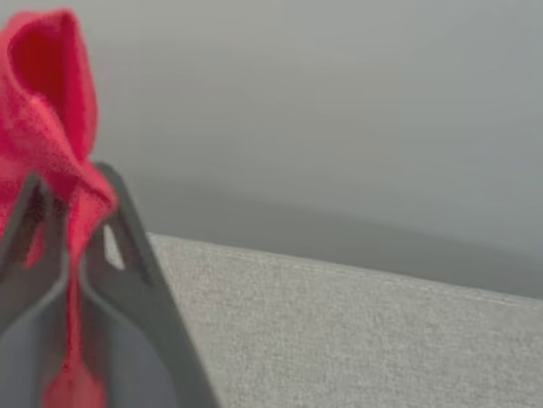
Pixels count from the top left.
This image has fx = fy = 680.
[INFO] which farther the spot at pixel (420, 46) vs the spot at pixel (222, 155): The spot at pixel (222, 155)
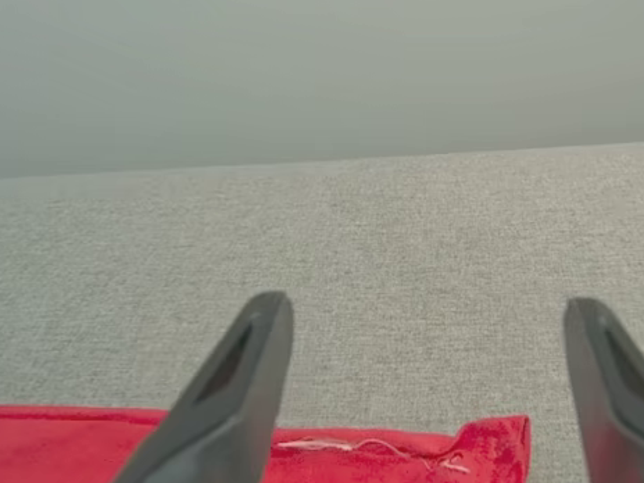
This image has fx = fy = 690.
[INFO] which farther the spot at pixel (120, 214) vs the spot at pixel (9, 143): The spot at pixel (9, 143)
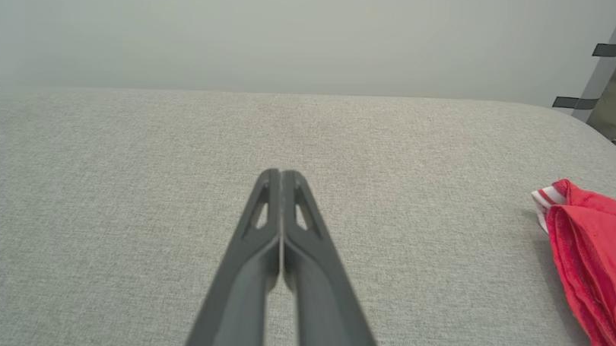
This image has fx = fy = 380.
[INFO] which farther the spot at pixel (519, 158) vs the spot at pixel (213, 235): The spot at pixel (519, 158)
